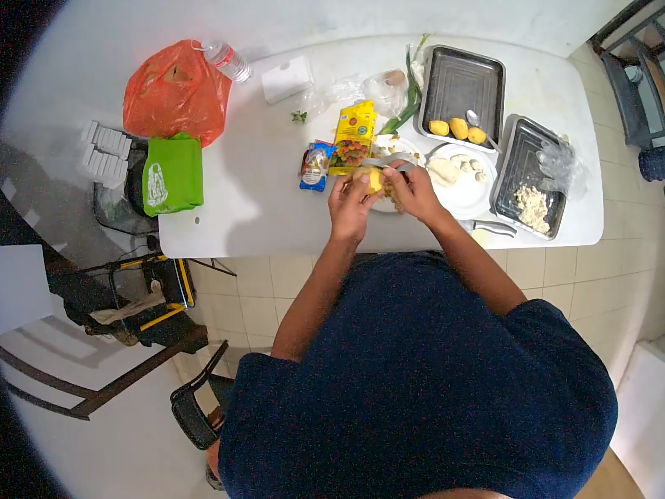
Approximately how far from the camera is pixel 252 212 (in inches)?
35.86

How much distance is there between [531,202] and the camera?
1.864 ft

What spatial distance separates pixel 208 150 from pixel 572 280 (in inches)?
84.15

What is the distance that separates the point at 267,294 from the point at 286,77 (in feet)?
4.326

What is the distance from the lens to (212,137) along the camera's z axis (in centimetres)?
79.7

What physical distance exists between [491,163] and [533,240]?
0.268 metres

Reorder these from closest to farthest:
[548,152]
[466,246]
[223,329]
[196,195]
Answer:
[466,246], [548,152], [196,195], [223,329]

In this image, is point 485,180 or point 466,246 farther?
point 485,180

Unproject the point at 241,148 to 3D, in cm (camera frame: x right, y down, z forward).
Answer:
(-33.5, -35.1, 81.9)

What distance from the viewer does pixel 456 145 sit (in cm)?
61.8

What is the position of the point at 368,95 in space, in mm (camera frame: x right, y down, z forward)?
(94, -469, 673)

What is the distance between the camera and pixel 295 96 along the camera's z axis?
28.61 inches

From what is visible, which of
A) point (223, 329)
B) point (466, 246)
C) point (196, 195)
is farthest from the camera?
point (223, 329)

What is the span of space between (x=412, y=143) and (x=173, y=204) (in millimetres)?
830

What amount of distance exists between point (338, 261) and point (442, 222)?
0.199m

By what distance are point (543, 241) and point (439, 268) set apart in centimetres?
48.4

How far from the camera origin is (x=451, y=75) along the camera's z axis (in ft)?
1.978

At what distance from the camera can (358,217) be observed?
48.6cm

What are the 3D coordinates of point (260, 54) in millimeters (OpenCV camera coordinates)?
(-297, -705, 713)

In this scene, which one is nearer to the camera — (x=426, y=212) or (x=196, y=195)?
(x=426, y=212)

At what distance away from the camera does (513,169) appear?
604mm

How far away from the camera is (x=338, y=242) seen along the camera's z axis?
473 millimetres

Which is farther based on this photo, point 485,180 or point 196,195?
point 196,195
